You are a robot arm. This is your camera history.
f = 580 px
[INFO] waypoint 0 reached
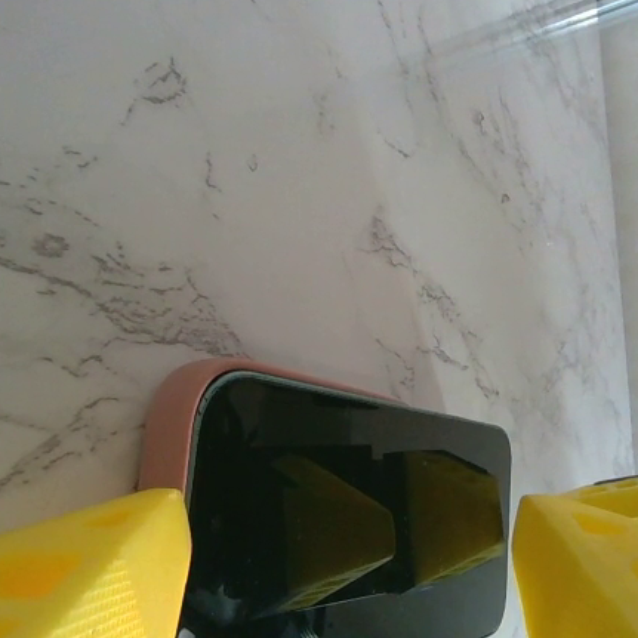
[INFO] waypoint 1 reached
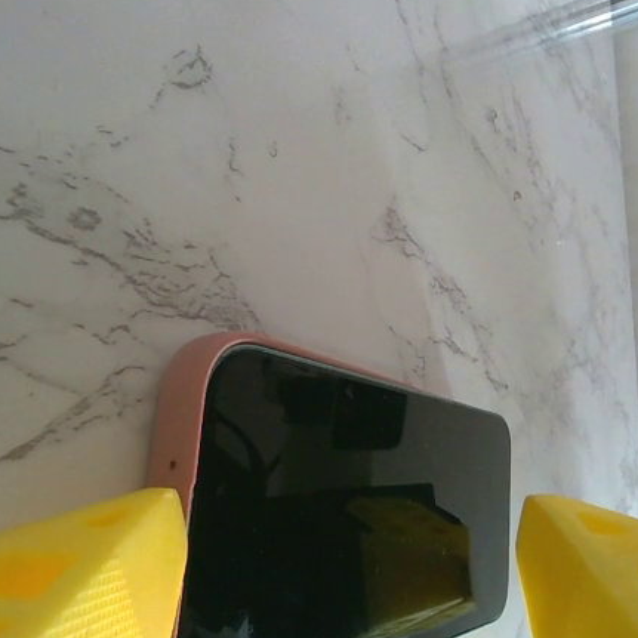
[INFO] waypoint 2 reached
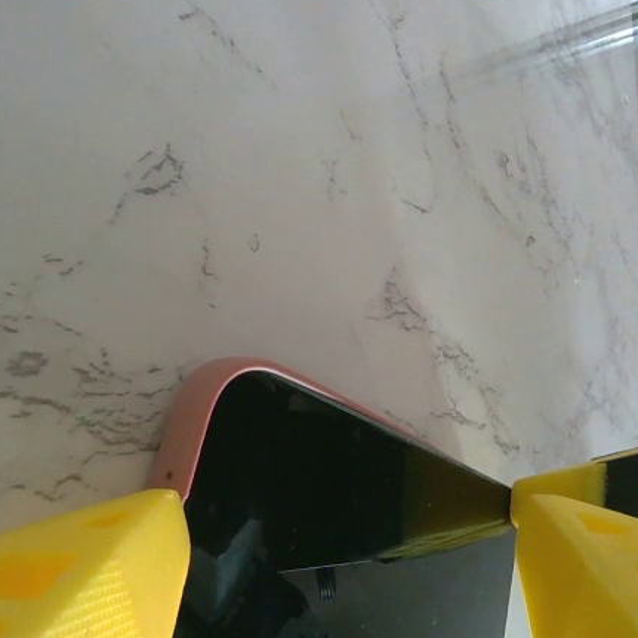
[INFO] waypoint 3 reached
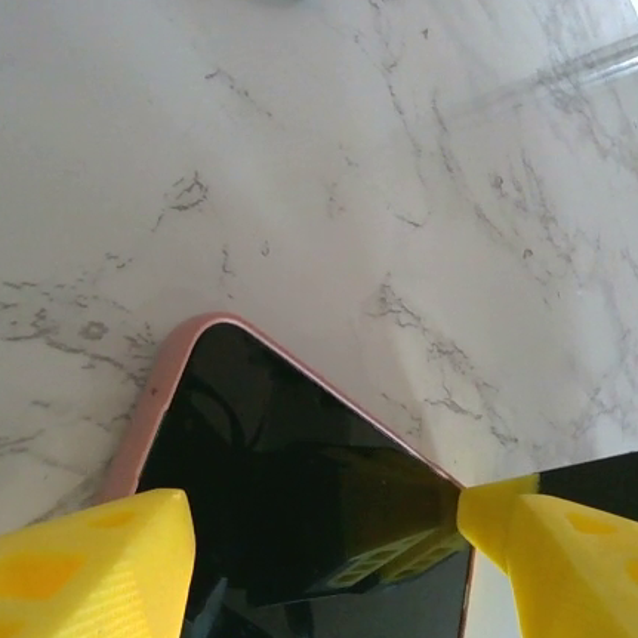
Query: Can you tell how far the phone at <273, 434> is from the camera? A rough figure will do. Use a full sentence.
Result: The phone at <273, 434> is at a depth of 6 in.
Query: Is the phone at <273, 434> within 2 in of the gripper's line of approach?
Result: Yes
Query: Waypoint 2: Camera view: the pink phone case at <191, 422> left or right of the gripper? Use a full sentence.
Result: To line up with the pink phone case at <191, 422>, the gripper must shift left.
